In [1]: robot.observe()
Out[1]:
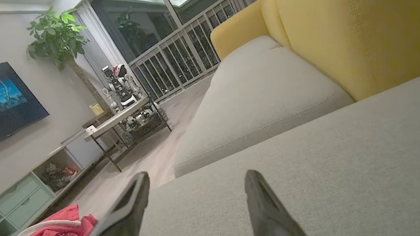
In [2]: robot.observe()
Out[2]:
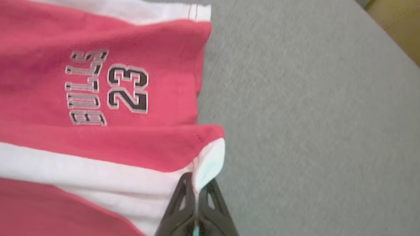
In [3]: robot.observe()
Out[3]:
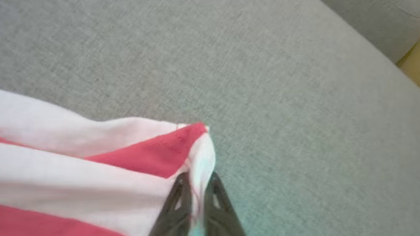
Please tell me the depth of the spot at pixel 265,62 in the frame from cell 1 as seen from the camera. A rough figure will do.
4 feet
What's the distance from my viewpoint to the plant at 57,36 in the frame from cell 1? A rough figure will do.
9 feet
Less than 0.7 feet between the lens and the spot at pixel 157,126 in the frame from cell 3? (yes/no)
yes
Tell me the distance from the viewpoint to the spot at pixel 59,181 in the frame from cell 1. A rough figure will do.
7 feet
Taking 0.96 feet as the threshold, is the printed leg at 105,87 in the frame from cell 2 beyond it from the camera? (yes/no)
no
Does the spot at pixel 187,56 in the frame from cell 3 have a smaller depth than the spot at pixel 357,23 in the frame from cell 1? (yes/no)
yes
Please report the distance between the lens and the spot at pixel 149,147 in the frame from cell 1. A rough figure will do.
8 feet
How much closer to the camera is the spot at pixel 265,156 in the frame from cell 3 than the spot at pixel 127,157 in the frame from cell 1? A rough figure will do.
8 feet
